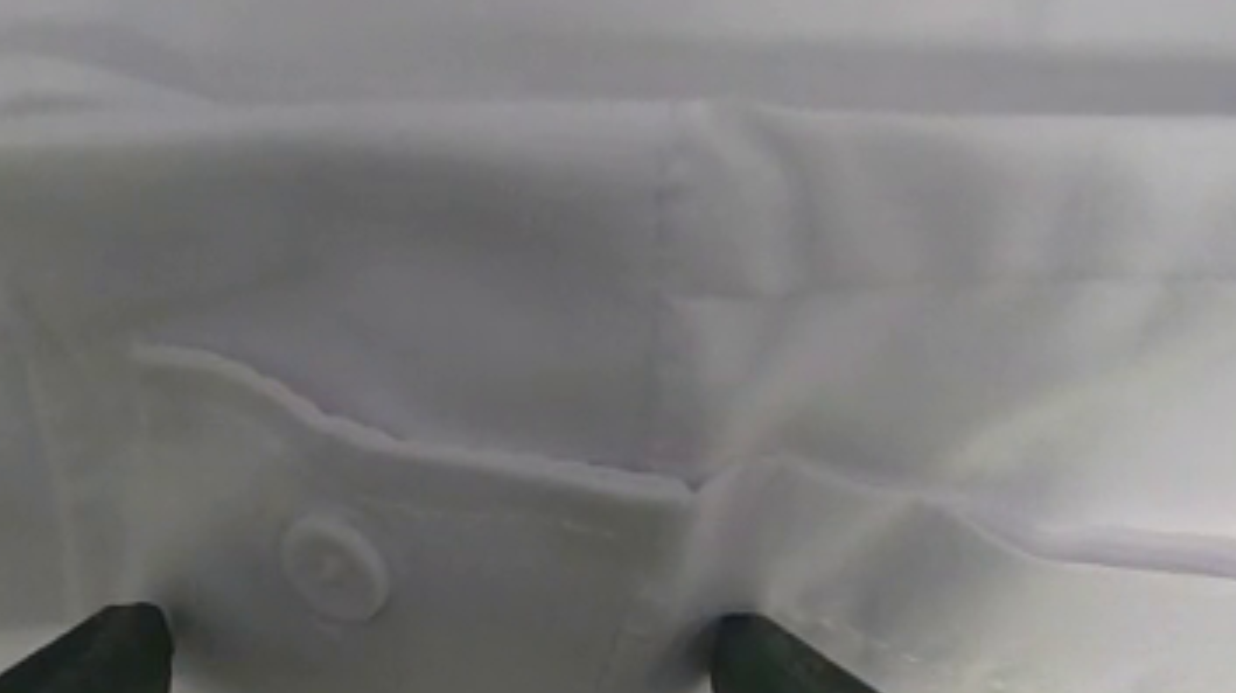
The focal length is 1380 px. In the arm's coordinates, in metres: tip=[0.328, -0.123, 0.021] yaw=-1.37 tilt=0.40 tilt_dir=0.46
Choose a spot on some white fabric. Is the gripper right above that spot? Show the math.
White fabric: pixel (891, 134)
Going straight down, the gripper lands at: (437, 639)
Gap right in the image: about 0.040 m
Gap up in the image: about 0.056 m
Image right, in the arm's axes = (cos(yaw), sin(yaw)) = (cos(-1.37), sin(-1.37)) = (0.199, -0.980)
Image up, in the arm's axes = (-sin(yaw), cos(yaw)) = (0.980, 0.199)
Move = gap right * image right + gap up * image up = 0.040 * (0.199, -0.980) + 0.056 * (0.980, 0.199) = (0.063, -0.028) m
Goal = tip + move = (0.328, -0.123) + (0.063, -0.028) = (0.391, -0.151) m
Length of the move = sqrt(0.063^2 + (-0.028)^2) = 0.069 m
Lined up (within 0.02 m)? 0.069 >= 0.02, so no
